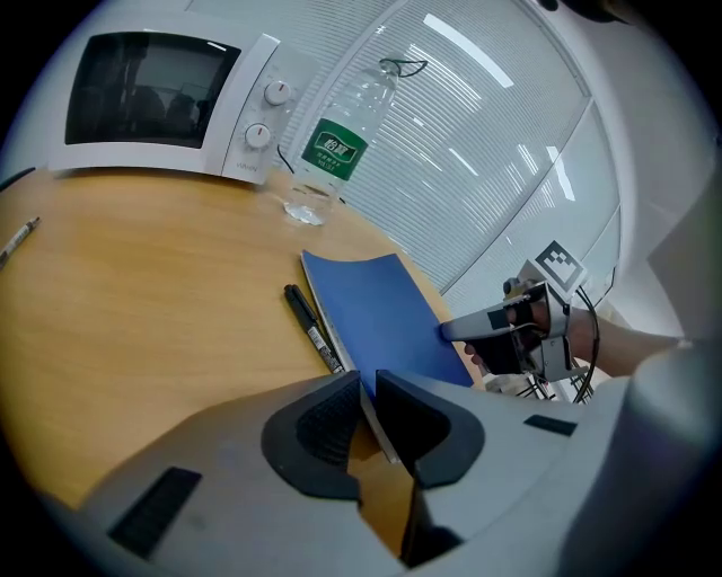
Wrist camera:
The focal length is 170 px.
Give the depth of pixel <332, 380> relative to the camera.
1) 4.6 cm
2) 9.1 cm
2)
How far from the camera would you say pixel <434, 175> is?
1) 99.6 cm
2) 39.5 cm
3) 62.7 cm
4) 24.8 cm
3)
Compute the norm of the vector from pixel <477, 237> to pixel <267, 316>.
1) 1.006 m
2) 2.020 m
1)
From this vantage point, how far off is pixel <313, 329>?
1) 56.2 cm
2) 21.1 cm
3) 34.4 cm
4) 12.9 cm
4)
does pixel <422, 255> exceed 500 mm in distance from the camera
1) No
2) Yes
2)
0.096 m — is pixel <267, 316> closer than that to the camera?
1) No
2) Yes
1)
